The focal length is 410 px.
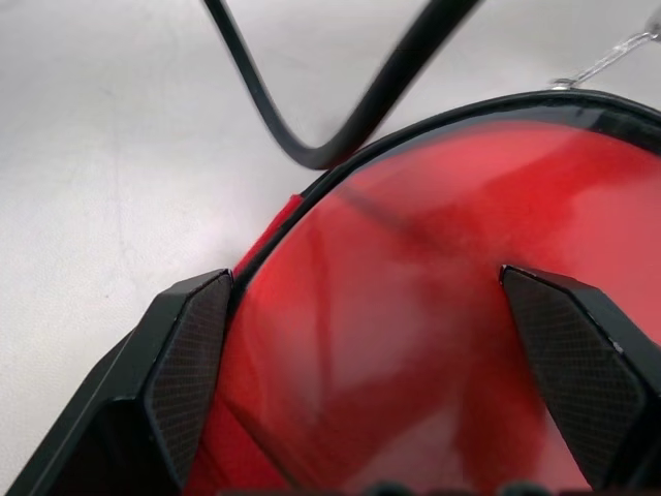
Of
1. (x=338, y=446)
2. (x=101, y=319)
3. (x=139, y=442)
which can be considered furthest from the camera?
(x=101, y=319)

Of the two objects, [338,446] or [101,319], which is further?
[101,319]

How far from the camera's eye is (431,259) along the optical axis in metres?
0.103

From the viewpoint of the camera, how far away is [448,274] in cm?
10.2

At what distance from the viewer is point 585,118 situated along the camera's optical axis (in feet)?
0.399

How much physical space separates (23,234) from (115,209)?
1.10 inches

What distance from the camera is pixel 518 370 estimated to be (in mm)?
92

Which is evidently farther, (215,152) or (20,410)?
(215,152)

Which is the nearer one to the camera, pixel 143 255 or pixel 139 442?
pixel 139 442

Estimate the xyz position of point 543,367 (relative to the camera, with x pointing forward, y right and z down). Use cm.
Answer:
(8.1, 4.4, 2.4)

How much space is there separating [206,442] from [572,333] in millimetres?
72

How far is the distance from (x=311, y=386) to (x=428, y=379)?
0.026 m

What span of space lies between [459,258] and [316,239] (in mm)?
37

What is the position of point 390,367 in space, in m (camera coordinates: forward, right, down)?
(0.092, 0.015, 0.027)

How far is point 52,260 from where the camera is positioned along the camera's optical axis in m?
0.119

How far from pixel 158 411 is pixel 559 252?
0.099m

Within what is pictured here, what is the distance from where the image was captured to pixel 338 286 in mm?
99

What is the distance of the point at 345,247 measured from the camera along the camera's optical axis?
102 millimetres

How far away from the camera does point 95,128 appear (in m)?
0.143

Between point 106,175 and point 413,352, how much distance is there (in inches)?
4.38

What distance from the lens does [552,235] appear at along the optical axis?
10.7 centimetres

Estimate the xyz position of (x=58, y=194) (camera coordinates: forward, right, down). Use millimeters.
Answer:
(130, -86, -17)

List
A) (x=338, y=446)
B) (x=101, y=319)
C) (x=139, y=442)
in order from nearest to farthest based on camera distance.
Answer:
1. (x=139, y=442)
2. (x=338, y=446)
3. (x=101, y=319)
